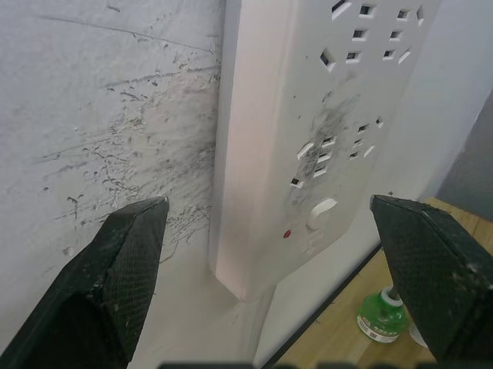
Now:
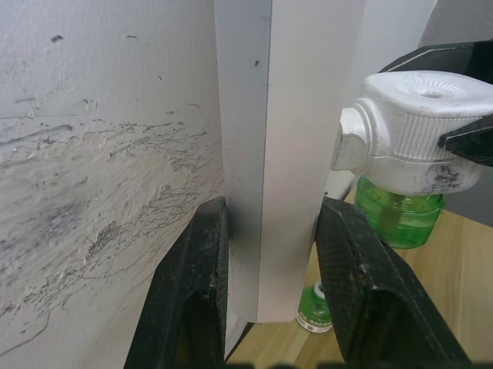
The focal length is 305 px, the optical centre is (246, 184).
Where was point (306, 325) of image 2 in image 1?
[368, 332]
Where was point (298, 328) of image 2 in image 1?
[359, 334]
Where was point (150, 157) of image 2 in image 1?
hidden
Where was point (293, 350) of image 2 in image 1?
[353, 355]
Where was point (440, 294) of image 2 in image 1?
out of view
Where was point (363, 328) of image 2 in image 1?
on the gripper
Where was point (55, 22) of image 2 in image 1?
out of view
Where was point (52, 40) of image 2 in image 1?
out of view
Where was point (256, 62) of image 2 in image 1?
moved
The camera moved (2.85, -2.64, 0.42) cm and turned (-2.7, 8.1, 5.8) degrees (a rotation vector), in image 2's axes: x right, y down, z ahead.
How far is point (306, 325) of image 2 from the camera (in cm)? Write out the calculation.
Same point in image 1: (368, 332)
Lens distortion: small
Corrected for the turn = (368, 332) rotated by (2.7, -8.1, -5.8) degrees = (331, 298)
Parallax in y = 298 - 325 = -27 px
Pixels from centre = 298 - 184 = 114 px
Depth = (focal length × move down - pixels from centre × move ahead) / parallax = (305 × (-2.64) - 114 × 0.42) / (-27) = (-805.2 - 47.88) / (-27) = -853.08 / (-27) = 31.6 cm
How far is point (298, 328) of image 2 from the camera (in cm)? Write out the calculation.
Same point in image 1: (359, 334)
Lens distortion: small
Corrected for the turn = (359, 334) rotated by (2.7, -8.1, -5.8) degrees = (323, 301)
Parallax in y = 301 - 328 = -27 px
Pixels from centre = 301 - 184 = 117 px
Depth = (focal length × move down - pixels from centre × move ahead) / parallax = (305 × (-2.64) - 117 × 0.42) / (-27) = (-805.2 - 49.14) / (-27) = -854.34 / (-27) = 31.6 cm
